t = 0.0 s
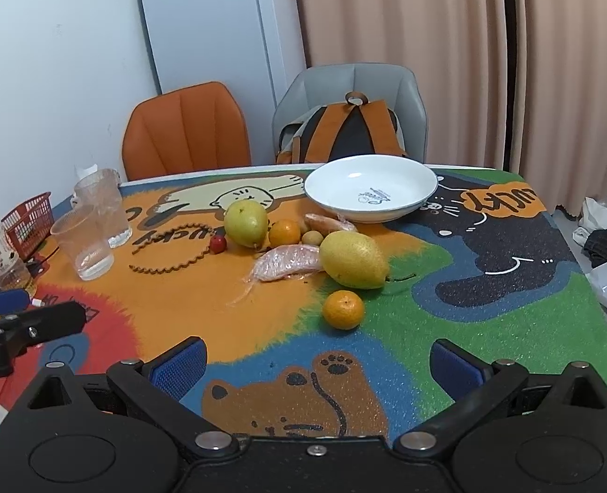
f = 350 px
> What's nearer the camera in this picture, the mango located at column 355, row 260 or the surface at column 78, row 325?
The closer one is the surface at column 78, row 325.
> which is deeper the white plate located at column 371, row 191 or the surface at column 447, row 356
The white plate located at column 371, row 191 is farther.
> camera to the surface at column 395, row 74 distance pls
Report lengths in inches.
It's roughly 35.2 inches from the lens.
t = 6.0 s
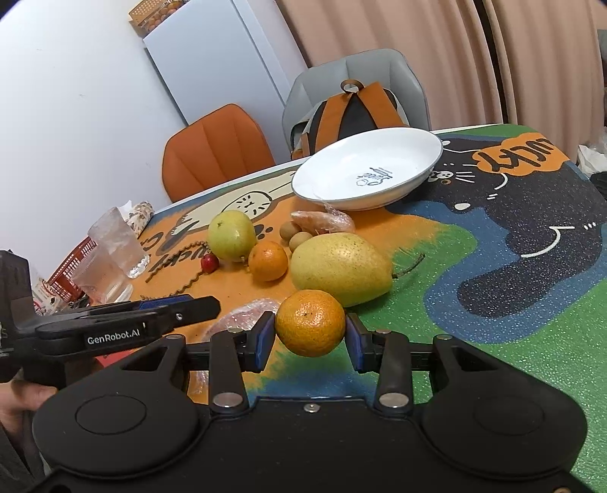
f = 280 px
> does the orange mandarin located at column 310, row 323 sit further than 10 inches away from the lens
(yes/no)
No
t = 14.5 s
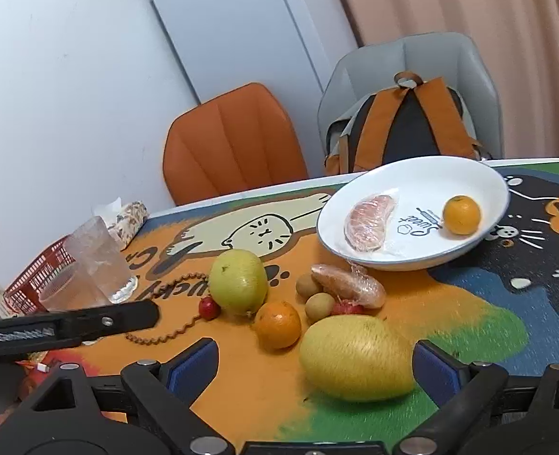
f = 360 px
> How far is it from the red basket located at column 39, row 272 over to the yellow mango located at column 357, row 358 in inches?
It's about 28.8 inches.
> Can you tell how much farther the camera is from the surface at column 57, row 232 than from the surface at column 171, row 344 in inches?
Close to 18.6 inches.
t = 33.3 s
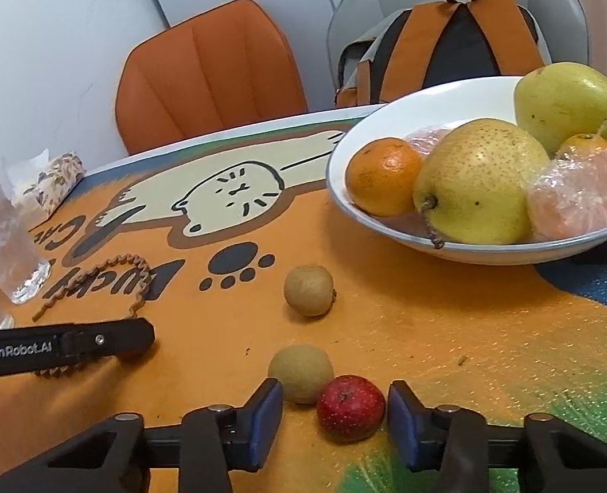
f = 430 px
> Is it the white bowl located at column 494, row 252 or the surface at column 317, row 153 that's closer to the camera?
The white bowl located at column 494, row 252 is in front.
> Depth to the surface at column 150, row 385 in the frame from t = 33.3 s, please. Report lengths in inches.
8.5 inches or so.
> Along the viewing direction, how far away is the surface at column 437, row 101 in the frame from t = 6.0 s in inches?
Looks like 48.6 inches.
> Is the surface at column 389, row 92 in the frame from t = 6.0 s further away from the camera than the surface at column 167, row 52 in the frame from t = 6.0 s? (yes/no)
No
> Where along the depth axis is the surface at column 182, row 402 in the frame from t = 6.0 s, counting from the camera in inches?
2.0 inches.
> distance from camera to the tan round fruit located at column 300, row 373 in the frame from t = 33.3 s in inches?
6.6 inches from the camera.
